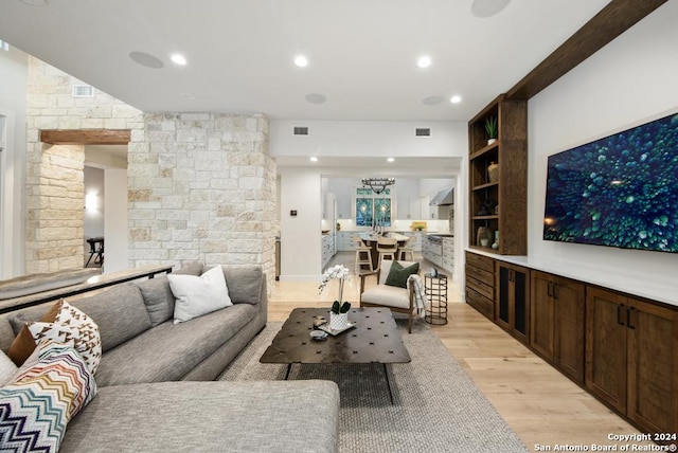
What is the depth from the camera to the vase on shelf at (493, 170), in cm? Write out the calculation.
Opposite edges: (492, 161), (492, 182)
Real size parallel to the image plane ≈ 28.9 cm
Apparent size = 182 - 161 = 21 px
Focal length ≈ 270 px
Depth = focal length · real size / apparent size = 270 · 28.9 / 21 = 371.6 cm
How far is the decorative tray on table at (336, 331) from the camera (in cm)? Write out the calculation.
Opposite edges: (317, 328), (355, 327)
Real size parallel to the image plane ≈ 31.0 cm
Apparent size = √((355 - 317)² + (328 - 327)²) = 38 px
Depth = focal length · real size / apparent size = 270 · 31.0 / 38 = 220.3 cm
